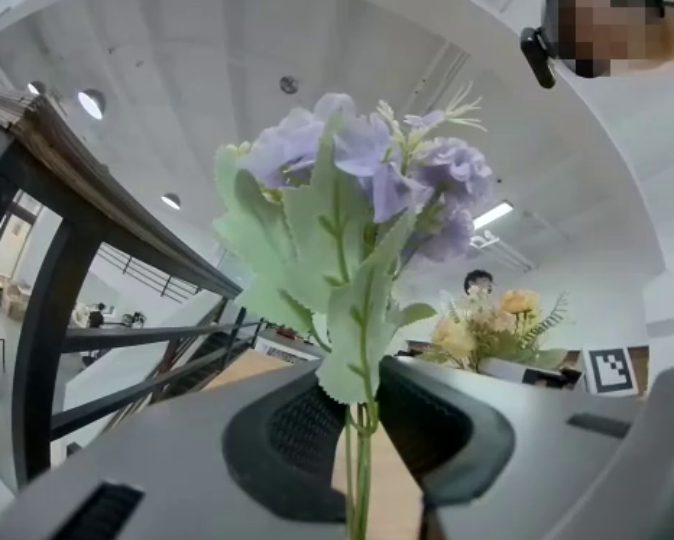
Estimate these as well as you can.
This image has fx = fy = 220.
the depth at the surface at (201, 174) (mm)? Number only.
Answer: 4975
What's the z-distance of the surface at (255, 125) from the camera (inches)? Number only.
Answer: 121.8
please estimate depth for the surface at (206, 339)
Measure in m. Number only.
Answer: 4.625
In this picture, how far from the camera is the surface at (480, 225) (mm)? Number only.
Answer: 2599
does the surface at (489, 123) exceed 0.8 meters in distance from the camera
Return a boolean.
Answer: True
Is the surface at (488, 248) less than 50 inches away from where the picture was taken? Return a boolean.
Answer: False
